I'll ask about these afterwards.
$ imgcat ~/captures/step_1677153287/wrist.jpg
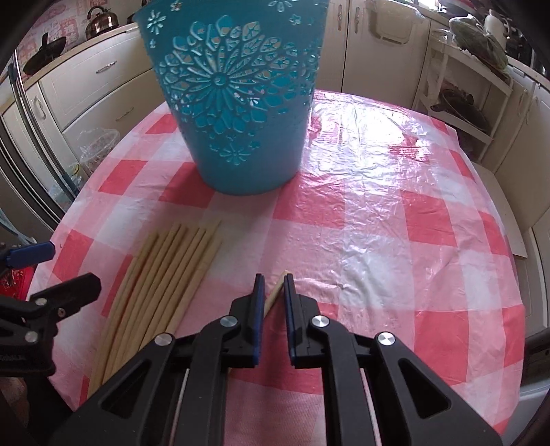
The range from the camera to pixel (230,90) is 9.2 centimetres.
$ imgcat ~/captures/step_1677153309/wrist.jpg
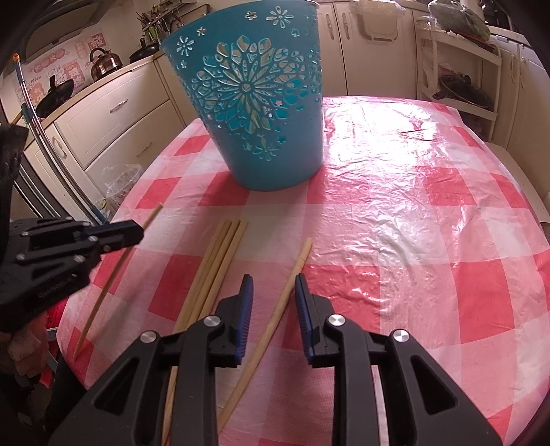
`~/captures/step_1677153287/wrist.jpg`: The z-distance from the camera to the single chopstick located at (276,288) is 12.7 centimetres.
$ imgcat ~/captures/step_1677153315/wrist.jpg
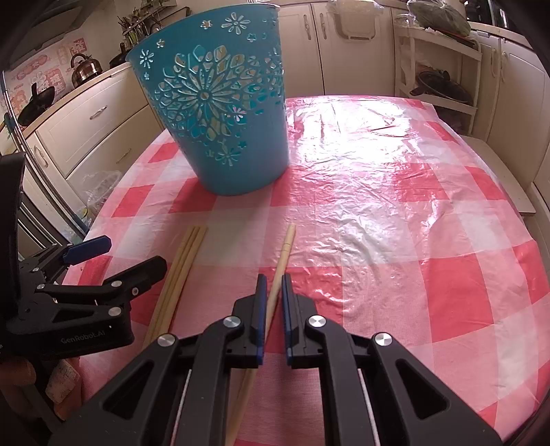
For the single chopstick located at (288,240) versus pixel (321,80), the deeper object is pixel (321,80).
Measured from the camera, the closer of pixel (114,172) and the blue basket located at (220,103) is the blue basket located at (220,103).
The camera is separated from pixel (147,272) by 12.0 centimetres.
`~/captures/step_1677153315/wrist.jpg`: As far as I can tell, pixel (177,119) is 12.9 centimetres from the camera.
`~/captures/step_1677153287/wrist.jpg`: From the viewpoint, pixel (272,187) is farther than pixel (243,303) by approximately 7.4 centimetres.
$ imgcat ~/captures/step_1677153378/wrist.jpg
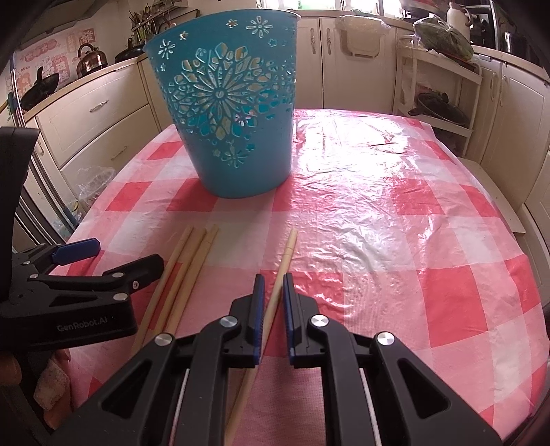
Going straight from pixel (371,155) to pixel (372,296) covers 17.9 centimetres.
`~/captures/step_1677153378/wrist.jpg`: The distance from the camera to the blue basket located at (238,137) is 14.5 centimetres.
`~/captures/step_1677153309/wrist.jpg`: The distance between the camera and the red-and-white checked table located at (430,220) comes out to 13.2 centimetres.
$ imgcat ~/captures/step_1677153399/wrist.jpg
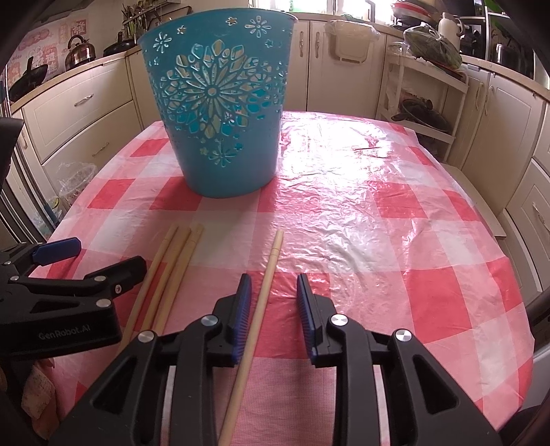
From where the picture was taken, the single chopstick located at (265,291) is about 12.6 centimetres away.
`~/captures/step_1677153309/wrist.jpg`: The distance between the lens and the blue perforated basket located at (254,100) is 12.1 centimetres.
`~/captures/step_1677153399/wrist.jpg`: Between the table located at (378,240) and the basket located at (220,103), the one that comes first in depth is the basket.
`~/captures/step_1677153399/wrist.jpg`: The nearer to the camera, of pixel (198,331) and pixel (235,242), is pixel (198,331).
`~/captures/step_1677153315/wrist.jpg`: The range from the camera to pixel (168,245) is 17.0 centimetres.
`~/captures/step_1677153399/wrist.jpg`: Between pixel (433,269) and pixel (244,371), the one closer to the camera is pixel (244,371).
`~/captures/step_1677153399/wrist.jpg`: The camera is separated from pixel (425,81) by 63.4 centimetres.
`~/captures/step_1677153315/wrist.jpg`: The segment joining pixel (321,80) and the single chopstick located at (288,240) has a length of 104.2 centimetres.
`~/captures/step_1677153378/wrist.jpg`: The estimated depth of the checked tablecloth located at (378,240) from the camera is 14.4 centimetres.
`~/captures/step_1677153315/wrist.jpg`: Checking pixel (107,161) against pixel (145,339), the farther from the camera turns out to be pixel (107,161).
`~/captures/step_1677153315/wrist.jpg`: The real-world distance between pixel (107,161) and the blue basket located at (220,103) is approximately 120.8 centimetres.
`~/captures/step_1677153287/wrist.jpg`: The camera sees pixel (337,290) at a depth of 12.5 centimetres.
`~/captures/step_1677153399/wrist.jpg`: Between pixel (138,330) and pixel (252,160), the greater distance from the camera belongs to pixel (252,160).
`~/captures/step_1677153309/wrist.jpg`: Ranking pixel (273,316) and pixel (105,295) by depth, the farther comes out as pixel (105,295).
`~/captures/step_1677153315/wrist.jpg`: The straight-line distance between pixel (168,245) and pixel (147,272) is 5.2 centimetres.
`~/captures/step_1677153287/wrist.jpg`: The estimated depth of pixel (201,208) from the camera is 16.6 centimetres.
